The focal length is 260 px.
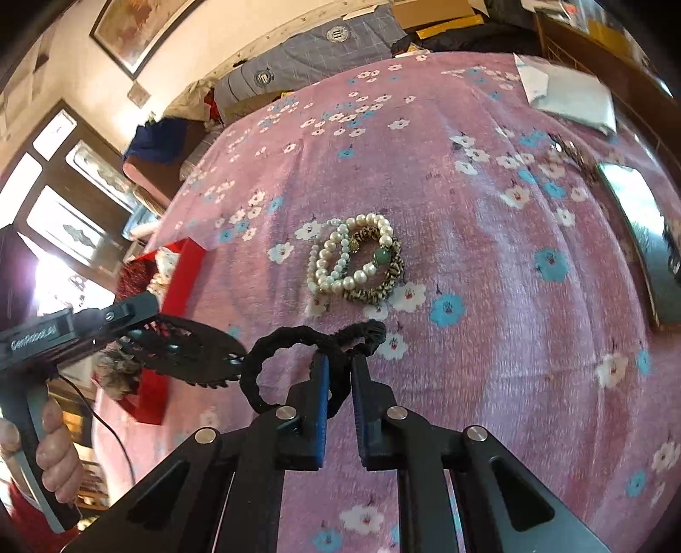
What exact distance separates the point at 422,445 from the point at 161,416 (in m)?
0.29

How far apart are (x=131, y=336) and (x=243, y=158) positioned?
15.09 inches

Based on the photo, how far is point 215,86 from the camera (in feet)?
4.36

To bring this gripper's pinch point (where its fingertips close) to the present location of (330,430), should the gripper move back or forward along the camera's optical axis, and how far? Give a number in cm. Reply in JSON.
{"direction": "forward", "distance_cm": 2.5}

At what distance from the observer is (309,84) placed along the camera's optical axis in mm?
1141

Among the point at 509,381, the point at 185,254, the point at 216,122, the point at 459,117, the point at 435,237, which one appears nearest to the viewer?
the point at 509,381

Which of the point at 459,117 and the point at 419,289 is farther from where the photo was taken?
the point at 459,117

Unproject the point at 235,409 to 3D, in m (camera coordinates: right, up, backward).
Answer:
(-0.083, -0.096, -0.190)

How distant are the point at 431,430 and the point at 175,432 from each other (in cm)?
26.4

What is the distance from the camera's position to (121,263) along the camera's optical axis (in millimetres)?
2606

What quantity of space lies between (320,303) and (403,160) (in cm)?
16.2

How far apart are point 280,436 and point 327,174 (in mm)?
266

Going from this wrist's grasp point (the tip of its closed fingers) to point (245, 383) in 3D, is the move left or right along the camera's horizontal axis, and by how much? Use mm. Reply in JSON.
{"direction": "left", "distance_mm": 49}

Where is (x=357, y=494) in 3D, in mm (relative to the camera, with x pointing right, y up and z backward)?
(13, -125, -127)

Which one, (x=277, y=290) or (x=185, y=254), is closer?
(x=277, y=290)

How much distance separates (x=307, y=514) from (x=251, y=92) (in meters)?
1.95

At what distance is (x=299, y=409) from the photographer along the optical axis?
7.8cm

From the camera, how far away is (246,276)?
0.25 meters

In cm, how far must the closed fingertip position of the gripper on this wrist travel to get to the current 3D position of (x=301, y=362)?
6.3

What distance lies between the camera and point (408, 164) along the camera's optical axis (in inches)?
8.79

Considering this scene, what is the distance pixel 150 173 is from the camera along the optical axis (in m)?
1.29

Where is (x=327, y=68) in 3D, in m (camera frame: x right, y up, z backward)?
(-0.046, 1.237, -1.042)

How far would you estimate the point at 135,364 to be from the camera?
23.5 centimetres

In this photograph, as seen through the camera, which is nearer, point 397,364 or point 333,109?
point 397,364

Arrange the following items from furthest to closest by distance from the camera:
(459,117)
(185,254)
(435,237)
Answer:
(185,254), (459,117), (435,237)

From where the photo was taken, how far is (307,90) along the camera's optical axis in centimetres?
45.0

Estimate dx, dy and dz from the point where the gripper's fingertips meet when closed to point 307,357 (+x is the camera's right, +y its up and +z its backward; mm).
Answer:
(-22, -10, -56)
